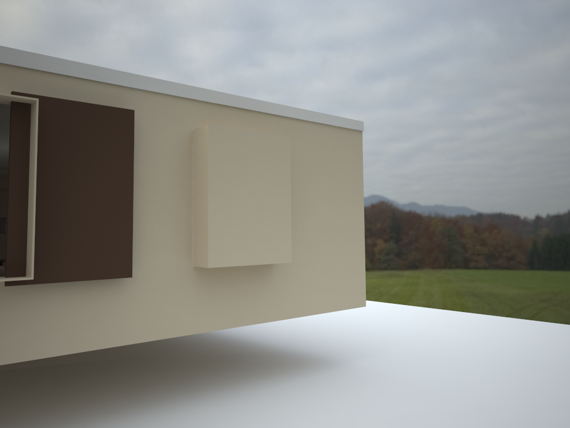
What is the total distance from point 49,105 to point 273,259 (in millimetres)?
2560

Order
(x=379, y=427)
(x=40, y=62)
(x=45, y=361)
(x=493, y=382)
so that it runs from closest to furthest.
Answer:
(x=40, y=62), (x=379, y=427), (x=493, y=382), (x=45, y=361)

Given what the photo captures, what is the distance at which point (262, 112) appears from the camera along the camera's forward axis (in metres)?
5.73

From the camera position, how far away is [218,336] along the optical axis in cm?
858

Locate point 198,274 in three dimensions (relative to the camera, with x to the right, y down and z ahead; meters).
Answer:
(-0.85, 0.59, 5.14)

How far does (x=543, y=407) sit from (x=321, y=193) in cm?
316

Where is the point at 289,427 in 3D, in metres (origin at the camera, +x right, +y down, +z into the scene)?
(0.04, 1.85, 4.62)

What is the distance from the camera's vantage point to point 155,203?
4.84m

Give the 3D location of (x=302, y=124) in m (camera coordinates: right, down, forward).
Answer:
(0.21, -1.06, 6.14)

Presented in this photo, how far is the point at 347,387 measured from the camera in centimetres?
578

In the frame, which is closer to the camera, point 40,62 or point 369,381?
point 40,62

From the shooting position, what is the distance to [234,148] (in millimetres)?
5119

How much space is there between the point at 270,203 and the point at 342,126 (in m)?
1.77

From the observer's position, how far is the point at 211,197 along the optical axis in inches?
194

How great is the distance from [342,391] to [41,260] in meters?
3.32

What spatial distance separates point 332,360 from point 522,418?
263 centimetres

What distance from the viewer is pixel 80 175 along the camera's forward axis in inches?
168

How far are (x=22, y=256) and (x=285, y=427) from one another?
260cm

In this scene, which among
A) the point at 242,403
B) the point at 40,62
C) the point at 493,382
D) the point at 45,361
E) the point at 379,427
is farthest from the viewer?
the point at 45,361

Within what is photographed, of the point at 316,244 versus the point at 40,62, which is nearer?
the point at 40,62

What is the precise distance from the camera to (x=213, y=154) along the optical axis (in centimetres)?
496

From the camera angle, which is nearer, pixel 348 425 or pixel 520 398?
pixel 348 425

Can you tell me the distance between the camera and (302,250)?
239 inches
